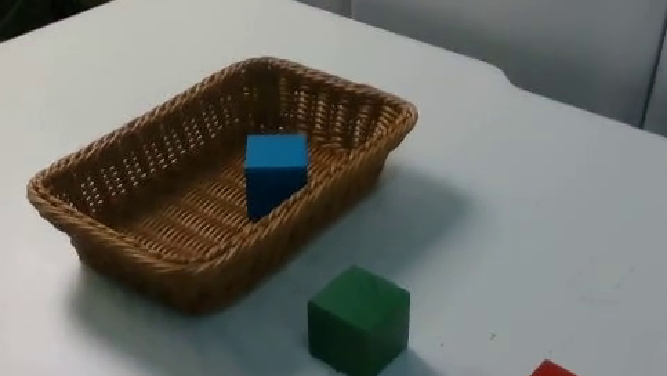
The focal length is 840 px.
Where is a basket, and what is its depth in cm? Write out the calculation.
Pixel: (148, 201)
Edge pixels: (87, 263), (389, 95)
Size in pixels = sqrt((389 - 87)**2 + (263 - 95)**2) = 346 px
Real size ~ 29.9 cm
Distance = focal length * real size / size in pixels = 840 * 29.9 / 346 = 72.6 cm
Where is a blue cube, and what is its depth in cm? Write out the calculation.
Pixel: (274, 158)
Edge pixels: (246, 178), (306, 175)
Size in pixels = sqrt((306 - 246)**2 + (178 - 175)**2) = 60 px
Real size ~ 4.7 cm
Distance = focal length * real size / size in pixels = 840 * 4.7 / 60 = 65.8 cm
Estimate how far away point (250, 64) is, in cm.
80.2
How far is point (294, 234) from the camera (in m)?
0.646
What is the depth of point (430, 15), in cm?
101.3
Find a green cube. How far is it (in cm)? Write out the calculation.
Pixel: (359, 314)
Edge pixels: (334, 368), (382, 278)
Size in pixels = sqrt((382 - 334)**2 + (368 - 278)**2) = 102 px
Real size ~ 6.9 cm
Distance = focal length * real size / size in pixels = 840 * 6.9 / 102 = 56.8 cm
